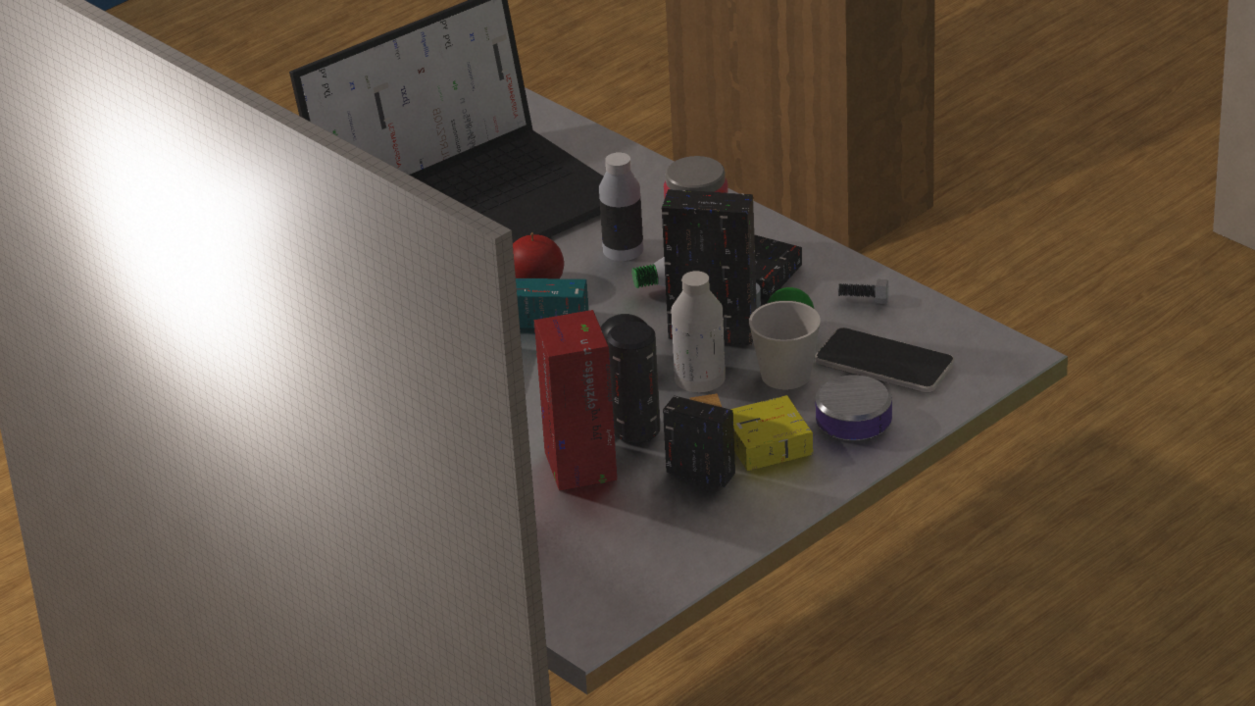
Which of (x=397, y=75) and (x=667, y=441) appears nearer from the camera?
(x=667, y=441)

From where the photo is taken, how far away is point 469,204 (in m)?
3.91

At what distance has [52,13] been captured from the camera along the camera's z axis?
3.25 meters

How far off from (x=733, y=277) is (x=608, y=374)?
29.3 centimetres

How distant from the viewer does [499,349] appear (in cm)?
289.7

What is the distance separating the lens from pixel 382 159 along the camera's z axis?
393.3 cm

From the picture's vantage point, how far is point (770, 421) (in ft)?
11.41

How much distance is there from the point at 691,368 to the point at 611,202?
29.8 centimetres

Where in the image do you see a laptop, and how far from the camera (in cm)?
(452,118), 397.8 cm

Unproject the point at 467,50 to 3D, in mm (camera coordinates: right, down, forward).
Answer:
(-201, -380, 3964)

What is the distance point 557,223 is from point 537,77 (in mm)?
1867

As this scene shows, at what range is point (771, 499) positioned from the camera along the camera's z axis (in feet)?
11.20

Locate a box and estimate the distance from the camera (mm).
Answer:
(770,433), 3458 mm

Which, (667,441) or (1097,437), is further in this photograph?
(1097,437)

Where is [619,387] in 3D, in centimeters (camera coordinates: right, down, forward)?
(-0.9, 3.8, 346.7)

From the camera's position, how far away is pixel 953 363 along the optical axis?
11.797 ft

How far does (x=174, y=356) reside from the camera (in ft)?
11.11

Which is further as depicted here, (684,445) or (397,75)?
(397,75)

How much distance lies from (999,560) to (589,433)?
1.25 metres
